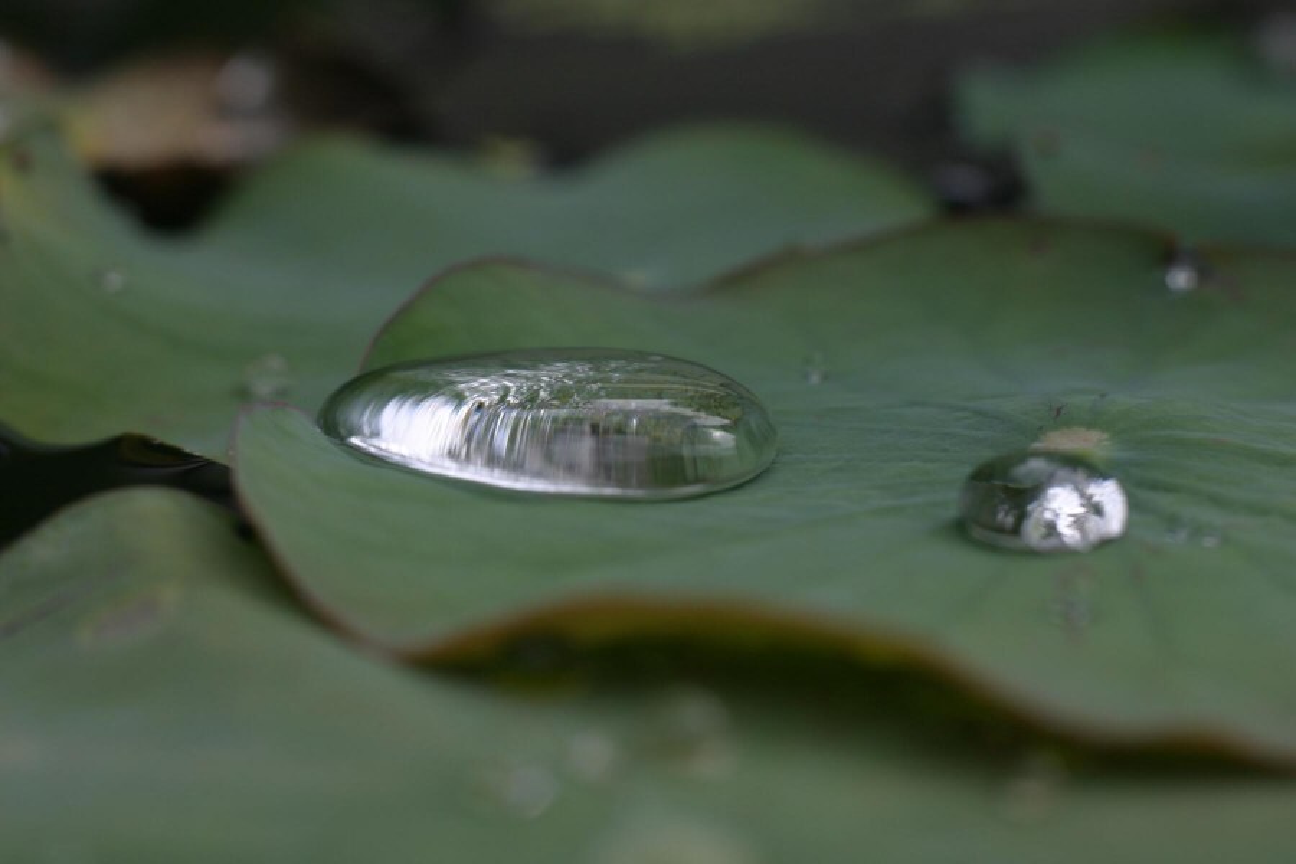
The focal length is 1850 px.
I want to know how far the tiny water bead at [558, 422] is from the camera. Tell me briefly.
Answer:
Looks like 10.5 centimeters.
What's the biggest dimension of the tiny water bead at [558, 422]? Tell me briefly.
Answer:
Estimated 2.6 centimeters.
